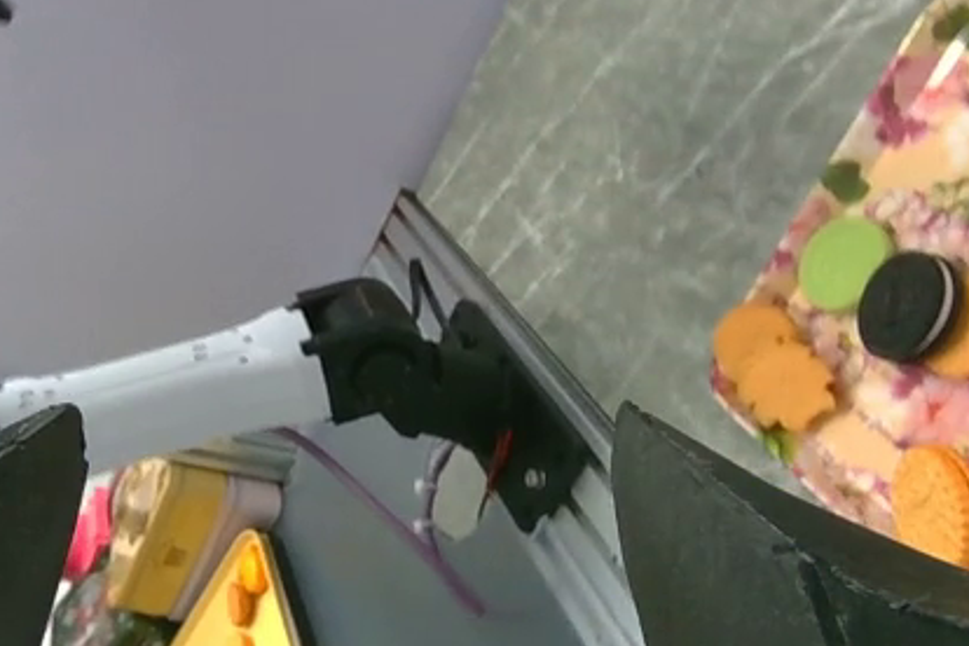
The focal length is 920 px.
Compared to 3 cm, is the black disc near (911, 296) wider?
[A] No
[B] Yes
[B]
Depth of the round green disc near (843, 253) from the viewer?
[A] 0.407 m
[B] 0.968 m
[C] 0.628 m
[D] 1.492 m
[A]
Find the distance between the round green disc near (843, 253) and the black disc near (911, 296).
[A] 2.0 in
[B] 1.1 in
[A]
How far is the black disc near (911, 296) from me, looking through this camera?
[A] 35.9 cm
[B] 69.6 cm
[A]
